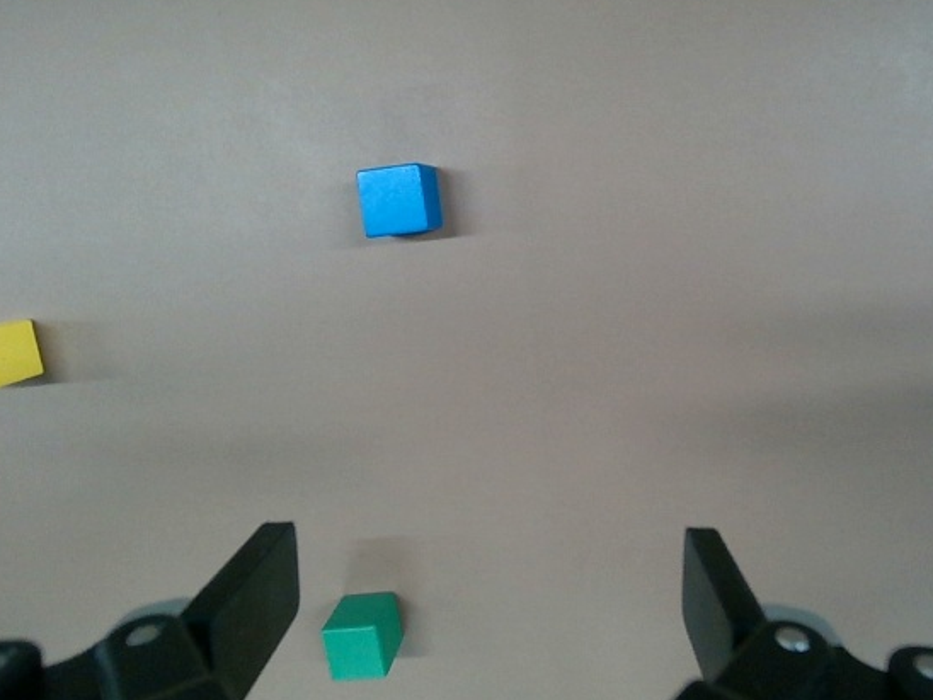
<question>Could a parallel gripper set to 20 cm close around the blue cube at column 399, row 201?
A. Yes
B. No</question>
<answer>A. Yes</answer>
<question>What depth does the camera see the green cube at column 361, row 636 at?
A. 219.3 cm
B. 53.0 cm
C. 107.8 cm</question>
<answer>B. 53.0 cm</answer>
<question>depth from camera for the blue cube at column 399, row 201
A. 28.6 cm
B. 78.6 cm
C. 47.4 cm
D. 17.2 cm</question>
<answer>C. 47.4 cm</answer>
